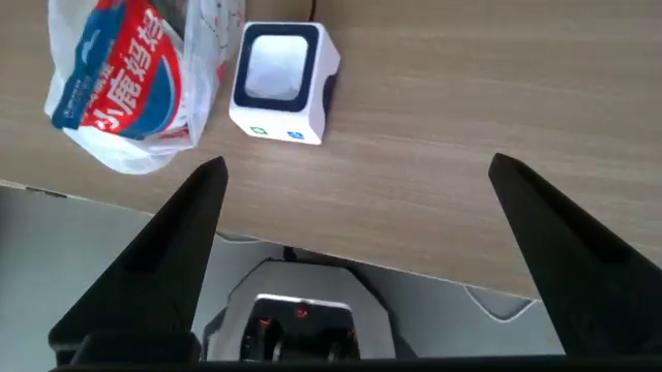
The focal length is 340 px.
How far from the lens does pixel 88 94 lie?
0.316m

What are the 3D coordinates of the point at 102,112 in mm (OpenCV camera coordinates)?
(-229, -75, 336)

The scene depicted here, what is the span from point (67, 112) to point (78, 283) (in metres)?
1.305

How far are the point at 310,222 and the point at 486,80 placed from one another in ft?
0.775

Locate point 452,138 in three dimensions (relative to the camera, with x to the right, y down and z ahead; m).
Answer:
(0.125, -0.048, 0.343)

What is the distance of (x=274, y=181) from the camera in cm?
37.9

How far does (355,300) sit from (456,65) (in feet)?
2.260

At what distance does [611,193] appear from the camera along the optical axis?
0.302 m

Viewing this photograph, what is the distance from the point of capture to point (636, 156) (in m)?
0.303

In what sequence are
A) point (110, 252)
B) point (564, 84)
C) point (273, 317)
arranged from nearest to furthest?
point (564, 84) → point (273, 317) → point (110, 252)

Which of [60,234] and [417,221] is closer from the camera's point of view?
[417,221]

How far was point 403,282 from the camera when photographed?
3.596 ft

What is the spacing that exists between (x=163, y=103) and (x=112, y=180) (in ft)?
0.440

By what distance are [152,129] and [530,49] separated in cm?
42.3

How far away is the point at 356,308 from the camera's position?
87.4cm

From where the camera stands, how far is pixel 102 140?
1.229ft

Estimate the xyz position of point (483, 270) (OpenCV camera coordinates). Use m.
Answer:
(0.144, 0.079, 0.314)

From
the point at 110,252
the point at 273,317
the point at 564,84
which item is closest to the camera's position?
the point at 564,84

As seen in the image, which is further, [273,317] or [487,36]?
[273,317]

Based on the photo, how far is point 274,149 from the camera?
15.24 inches

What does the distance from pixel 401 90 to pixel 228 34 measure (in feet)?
0.771

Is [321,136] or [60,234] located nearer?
[321,136]

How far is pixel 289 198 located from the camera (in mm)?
371
